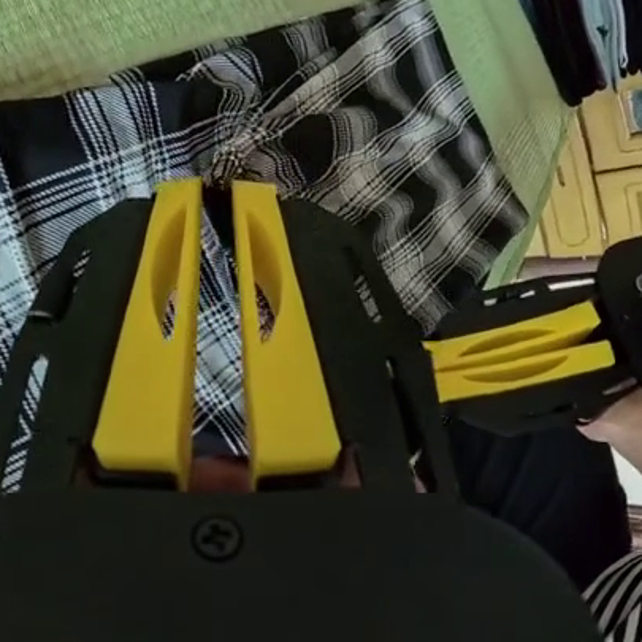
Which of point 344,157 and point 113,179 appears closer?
point 113,179

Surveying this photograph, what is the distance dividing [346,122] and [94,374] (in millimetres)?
242

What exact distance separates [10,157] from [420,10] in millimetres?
357

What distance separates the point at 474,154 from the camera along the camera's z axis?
0.38 meters

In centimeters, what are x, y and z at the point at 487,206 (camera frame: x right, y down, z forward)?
(15.2, -9.4, 38.1)

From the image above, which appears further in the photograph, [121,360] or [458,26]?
[458,26]

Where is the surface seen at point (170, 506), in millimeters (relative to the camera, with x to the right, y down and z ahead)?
(-19, 26, 56)

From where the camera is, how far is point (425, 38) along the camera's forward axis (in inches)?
12.98

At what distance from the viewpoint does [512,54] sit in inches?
19.36

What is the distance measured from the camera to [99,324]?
0.08m

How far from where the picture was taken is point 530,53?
0.55 meters

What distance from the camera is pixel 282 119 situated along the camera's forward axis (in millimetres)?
230

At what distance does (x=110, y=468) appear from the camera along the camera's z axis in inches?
2.56

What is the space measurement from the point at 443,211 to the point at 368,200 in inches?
3.41

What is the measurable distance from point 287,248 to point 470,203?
1.012 feet

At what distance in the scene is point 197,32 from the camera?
204 mm

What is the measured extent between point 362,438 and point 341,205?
21.0cm

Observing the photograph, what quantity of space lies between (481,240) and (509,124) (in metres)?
0.20

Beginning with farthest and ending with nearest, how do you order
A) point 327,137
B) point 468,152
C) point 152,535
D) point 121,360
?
point 468,152 > point 327,137 > point 121,360 > point 152,535

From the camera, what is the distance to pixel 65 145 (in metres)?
0.15

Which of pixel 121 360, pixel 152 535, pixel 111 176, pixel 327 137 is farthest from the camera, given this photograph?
pixel 327 137

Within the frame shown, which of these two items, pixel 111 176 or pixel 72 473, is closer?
pixel 72 473

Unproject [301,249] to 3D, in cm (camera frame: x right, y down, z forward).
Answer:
(-0.4, -1.6, 9.9)
